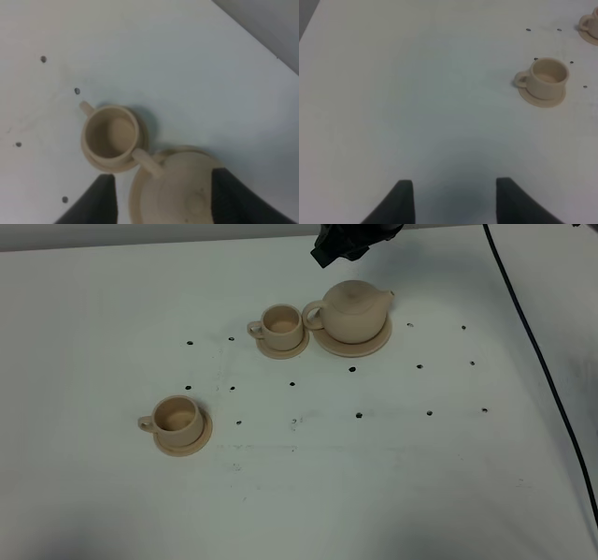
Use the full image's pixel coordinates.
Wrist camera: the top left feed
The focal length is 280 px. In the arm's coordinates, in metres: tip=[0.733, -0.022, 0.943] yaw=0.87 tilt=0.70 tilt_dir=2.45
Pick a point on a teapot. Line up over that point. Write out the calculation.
Teapot: at (182, 193)
Going straight down, the gripper lands at: (149, 193)
Error right in the picture ≈ 0.025 m
Error up in the picture ≈ -0.001 m
Picture right, in the arm's axes = (cos(yaw), sin(yaw)) = (cos(0.87), sin(0.87)) = (0.645, 0.764)
Picture up, in the arm's axes = (-sin(yaw), cos(yaw)) = (-0.764, 0.645)
Move = error right * picture right + error up * picture up = 0.025 * (0.645, 0.764) + (-0.001) * (-0.764, 0.645) = (0.017, 0.018) m
Target = tip + move = (0.733, -0.022) + (0.017, 0.018) = (0.750, -0.004) m
Distance to move = sqrt(0.017^2 + 0.018^2) = 0.025 m
Lined up already (within 0.02 m)? 0.025 >= 0.02, so no
